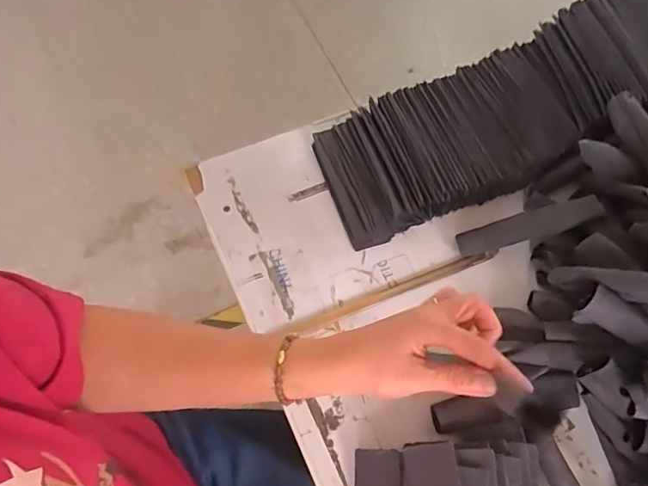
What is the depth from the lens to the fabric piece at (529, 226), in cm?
54.6
